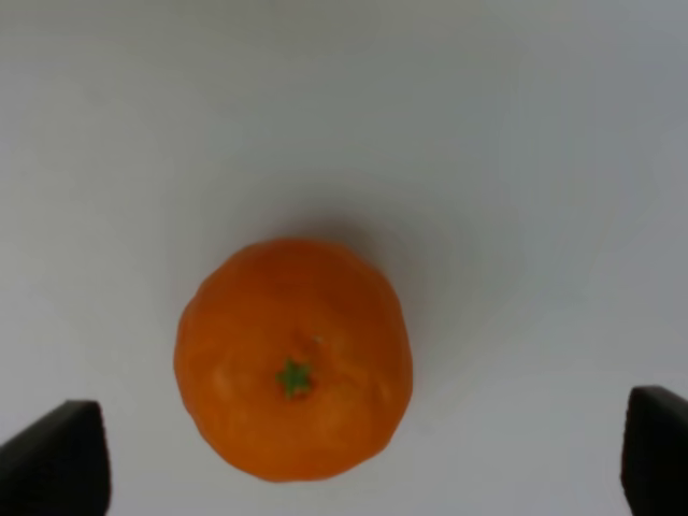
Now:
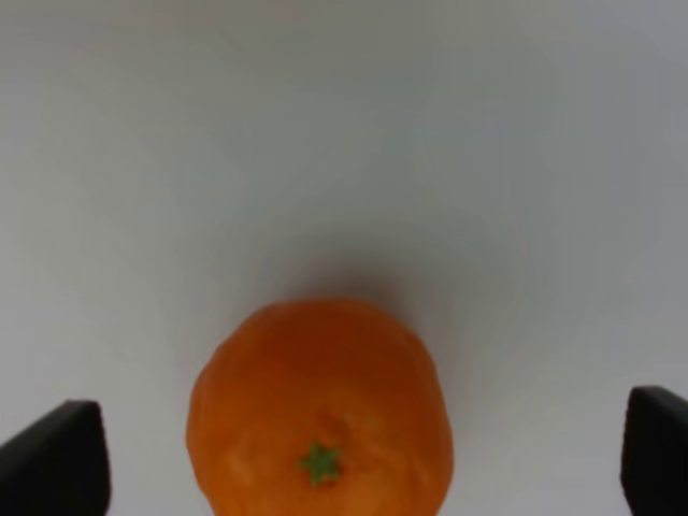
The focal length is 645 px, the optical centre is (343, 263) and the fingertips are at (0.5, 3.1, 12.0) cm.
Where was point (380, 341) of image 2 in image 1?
[349, 275]
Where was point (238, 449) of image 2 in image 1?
[221, 367]
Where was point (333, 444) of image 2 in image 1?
[305, 361]
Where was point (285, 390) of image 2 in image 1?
[263, 315]
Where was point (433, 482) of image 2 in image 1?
[393, 396]
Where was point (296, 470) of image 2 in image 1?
[271, 383]
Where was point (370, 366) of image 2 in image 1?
[339, 295]
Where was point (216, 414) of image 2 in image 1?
[201, 337]
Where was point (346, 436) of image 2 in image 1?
[318, 355]
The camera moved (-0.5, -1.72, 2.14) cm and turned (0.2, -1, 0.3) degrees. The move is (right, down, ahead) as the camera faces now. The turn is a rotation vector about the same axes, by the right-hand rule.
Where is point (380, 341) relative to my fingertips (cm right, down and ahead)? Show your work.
Same point in image 1: (349, 275)
Lens distortion: small
With the camera's turn undone = (349, 275) rotated by (-0.2, 1, -0.3) degrees = (360, 277)
Disparity in y = 277 - 341 = -64 px
Pixels from centre = 277 - 263 = 14 px
Depth = (focal length * move down - pixels from centre * move ahead) / disparity = (645 * (-1.72) - 14 * 2.14) / (-64) = (-1109.4 - 29.96) / (-64) = -1139.36 / (-64) = 17.8 cm
Right of the camera = (x - centre x) * depth / focal length = (380 - 343) * 17.8 / 645 = 1.0 cm
Down from the camera = (y - centre y) * depth / focal length = (341 - 263) * 17.8 / 645 = 2.2 cm
From the fingertips = (right, down, depth) - fingertips = (1.0, 2.2, 17.8) - (0.5, 3.1, 12.0) = (0.5, -0.9, 5.8) cm
Between the fingers? no
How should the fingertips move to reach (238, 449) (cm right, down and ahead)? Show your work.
Same point in image 1: (221, 367)
Lens distortion: small
With the camera's turn undone = (221, 367) rotated by (-0.2, 1, -0.3) degrees = (233, 370)
Disparity in y = 370 - 449 = -79 px
Pixels from centre = 370 - 263 = 107 px
Depth = (focal length * move down - pixels from centre * move ahead) / disparity = (645 * (-1.72) - 107 * 2.14) / (-79) = (-1109.4 - 228.98) / (-79) = -1338.38 / (-79) = 16.9 cm
Right of the camera = (x - centre x) * depth / focal length = (238 - 343) * 16.9 / 645 = -2.8 cm
Down from the camera = (y - centre y) * depth / focal length = (449 - 263) * 16.9 / 645 = 4.9 cm
From the fingertips = (right, down, depth) - fingertips = (-2.8, 4.9, 16.9) - (0.5, 3.1, 12.0) = (-3.3, 1.8, 4.9) cm
Between the fingers? no
